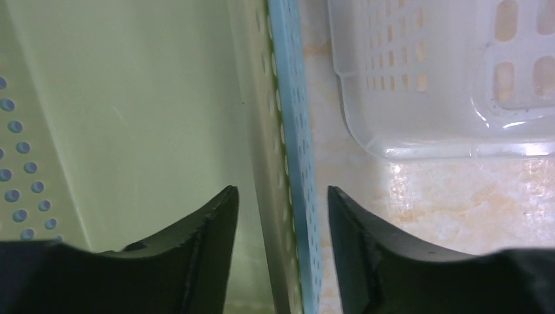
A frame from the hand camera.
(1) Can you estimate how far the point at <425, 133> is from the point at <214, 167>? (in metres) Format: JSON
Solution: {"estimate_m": 0.150}
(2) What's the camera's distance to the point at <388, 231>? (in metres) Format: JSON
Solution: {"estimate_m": 0.086}
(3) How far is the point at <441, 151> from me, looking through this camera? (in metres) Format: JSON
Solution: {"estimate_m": 0.181}
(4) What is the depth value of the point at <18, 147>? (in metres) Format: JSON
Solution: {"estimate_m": 0.213}
